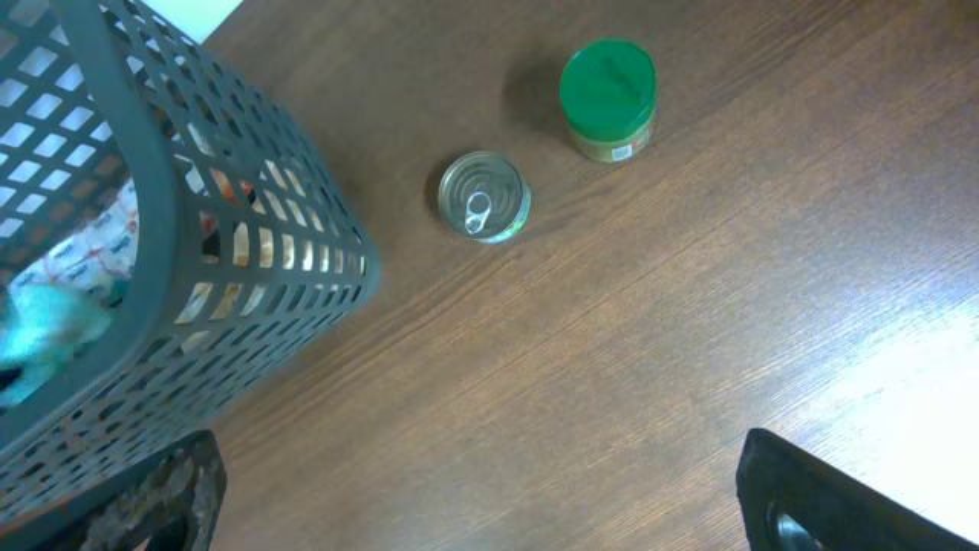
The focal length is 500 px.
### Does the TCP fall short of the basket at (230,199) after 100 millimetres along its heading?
yes

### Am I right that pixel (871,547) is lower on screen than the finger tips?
yes

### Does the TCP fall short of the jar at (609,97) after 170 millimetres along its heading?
yes

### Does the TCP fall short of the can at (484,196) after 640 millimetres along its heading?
no

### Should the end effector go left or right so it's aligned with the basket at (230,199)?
left

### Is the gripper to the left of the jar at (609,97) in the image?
yes

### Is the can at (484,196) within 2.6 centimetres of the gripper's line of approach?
no

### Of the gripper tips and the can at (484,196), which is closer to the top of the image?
the can at (484,196)

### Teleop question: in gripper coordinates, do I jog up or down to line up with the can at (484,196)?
down

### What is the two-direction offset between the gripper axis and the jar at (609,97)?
right by 84 millimetres, then up by 40 millimetres

